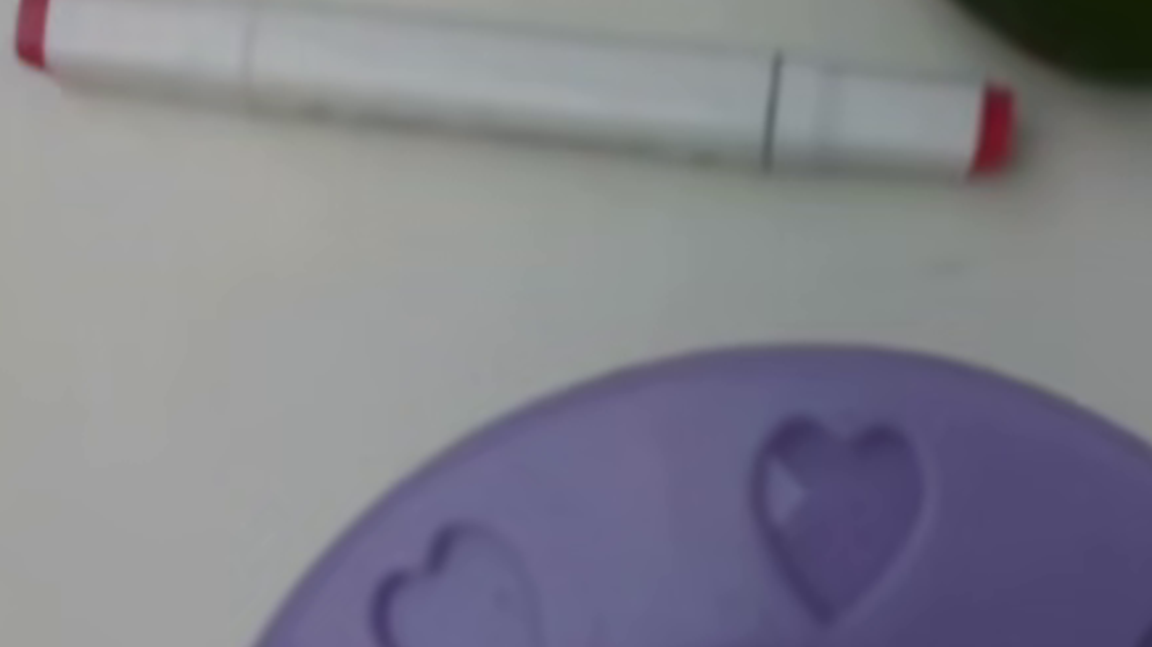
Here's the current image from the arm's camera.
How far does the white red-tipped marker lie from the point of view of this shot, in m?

0.243

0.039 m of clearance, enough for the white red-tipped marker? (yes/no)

Yes

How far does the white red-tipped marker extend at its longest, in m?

0.153

